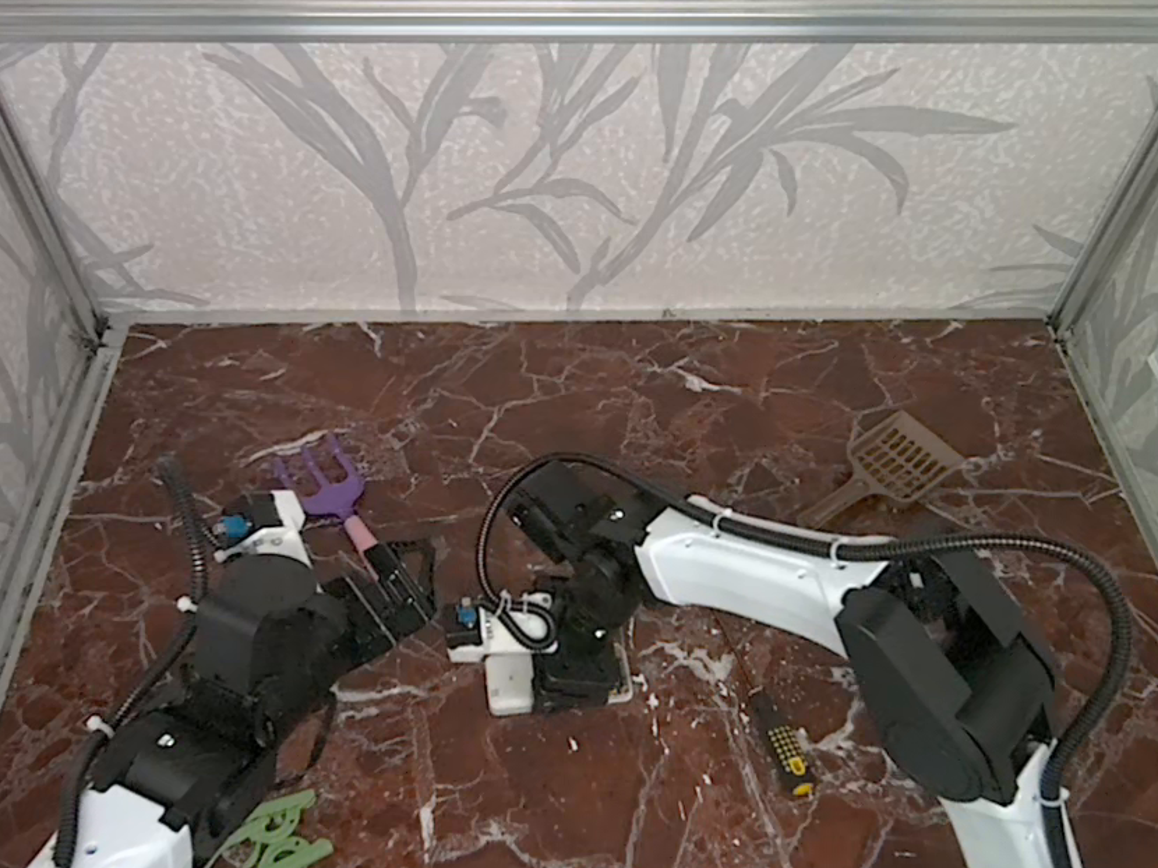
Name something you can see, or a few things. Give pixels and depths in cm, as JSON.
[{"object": "black yellow screwdriver", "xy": [784, 744], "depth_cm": 88.8}]
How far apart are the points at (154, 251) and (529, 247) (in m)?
0.444
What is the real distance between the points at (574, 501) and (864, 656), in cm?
29.6
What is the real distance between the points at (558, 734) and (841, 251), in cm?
67.0
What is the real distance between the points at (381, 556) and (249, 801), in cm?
18.7
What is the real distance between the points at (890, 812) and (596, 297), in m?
0.667
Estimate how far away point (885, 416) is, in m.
1.144
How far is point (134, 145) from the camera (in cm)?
109.9
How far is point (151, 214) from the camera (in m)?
1.173
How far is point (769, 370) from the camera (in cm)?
120.7
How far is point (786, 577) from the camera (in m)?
0.611
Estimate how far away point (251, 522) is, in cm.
72.3
